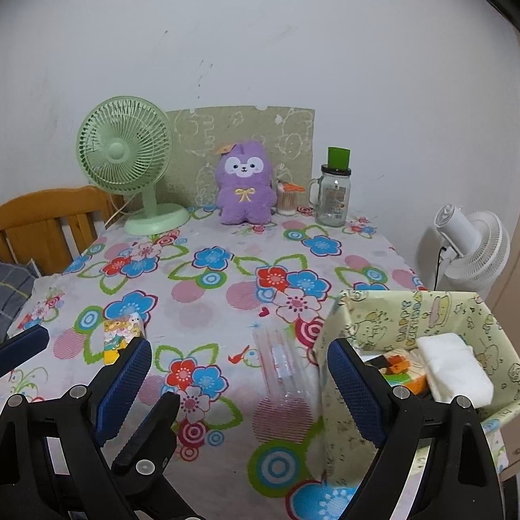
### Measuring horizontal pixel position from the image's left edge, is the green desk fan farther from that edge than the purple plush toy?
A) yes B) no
B

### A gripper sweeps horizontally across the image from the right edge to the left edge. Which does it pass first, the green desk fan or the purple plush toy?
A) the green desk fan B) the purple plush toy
B

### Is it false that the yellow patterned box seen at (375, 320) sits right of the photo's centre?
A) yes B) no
B

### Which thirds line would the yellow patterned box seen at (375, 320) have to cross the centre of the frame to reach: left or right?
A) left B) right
A

